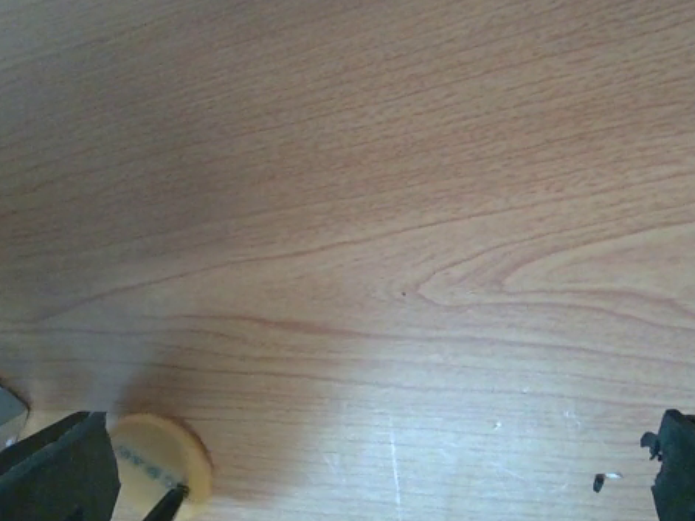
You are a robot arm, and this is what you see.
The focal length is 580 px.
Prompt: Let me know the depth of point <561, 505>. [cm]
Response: Point <561, 505> sits about 18 centimetres away.

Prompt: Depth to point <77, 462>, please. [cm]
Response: Roughly 9 centimetres.

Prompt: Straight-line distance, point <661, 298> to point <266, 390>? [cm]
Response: Best guess: 13 centimetres.

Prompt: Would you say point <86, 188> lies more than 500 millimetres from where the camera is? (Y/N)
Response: N

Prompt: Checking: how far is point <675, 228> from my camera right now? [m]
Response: Around 0.15 metres.

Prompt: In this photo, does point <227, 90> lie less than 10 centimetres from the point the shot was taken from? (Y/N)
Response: N

